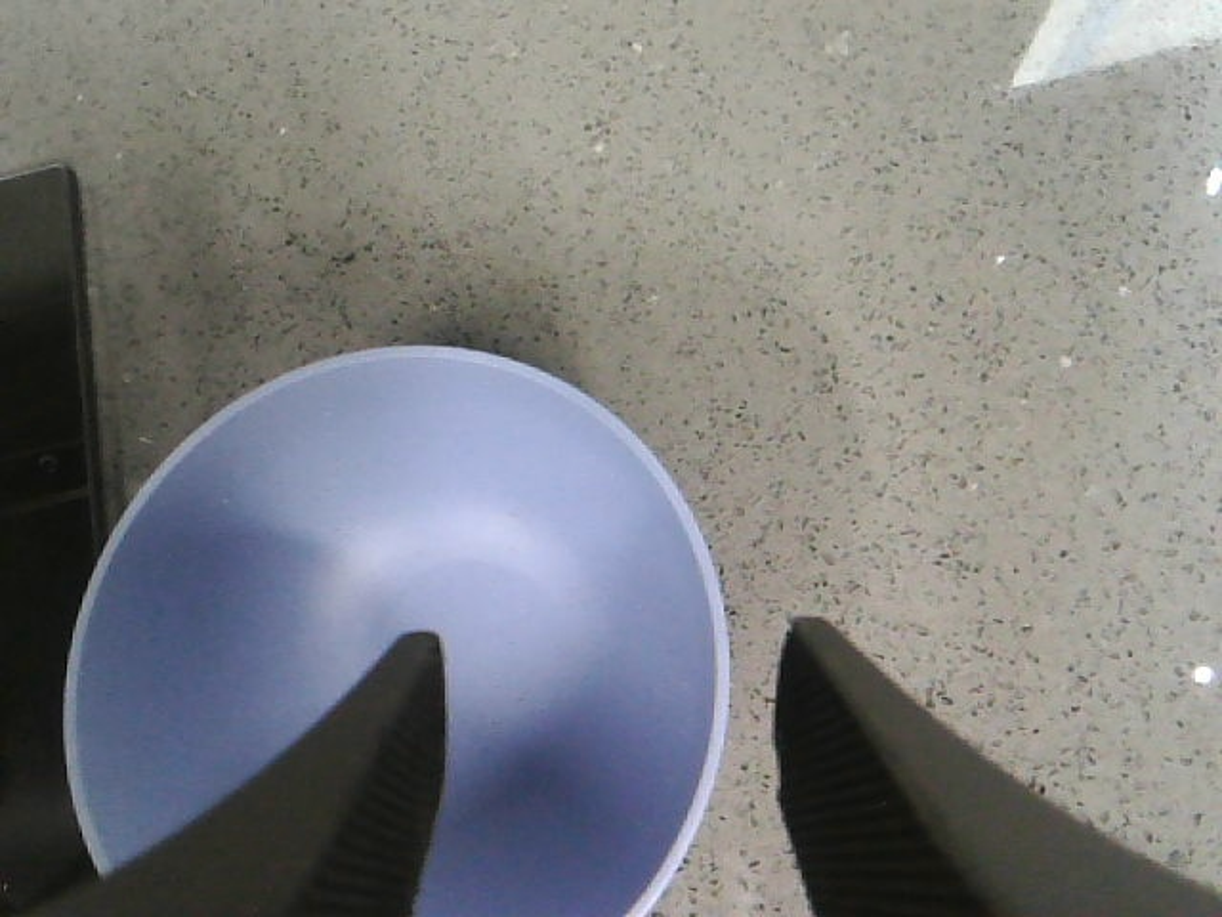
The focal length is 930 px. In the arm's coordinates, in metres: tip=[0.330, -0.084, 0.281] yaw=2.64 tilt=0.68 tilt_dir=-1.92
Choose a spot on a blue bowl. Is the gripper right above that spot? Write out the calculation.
Blue bowl: pixel (379, 495)
Going straight down, the gripper lands at: (679, 714)
Gap right in the picture ≈ -0.087 m
Gap up in the picture ≈ 0.065 m
Picture right, in the arm's axes = (cos(yaw), sin(yaw)) = (cos(2.64), sin(2.64)) = (-0.877, 0.481)
Picture up, in the arm's axes = (-sin(yaw), cos(yaw)) = (-0.481, -0.877)
Move = gap right · picture right + gap up · picture up = -0.087 · (-0.877, 0.481) + 0.065 · (-0.481, -0.877) = (0.045, -0.099) m
New position = tip + move = (0.330, -0.084) + (0.045, -0.099) = (0.375, -0.183) m
Distance to move = √(0.045² + (-0.099)²) = 0.109 m
Lined up (within 0.02 m)? 0.109 ≥ 0.02, so no
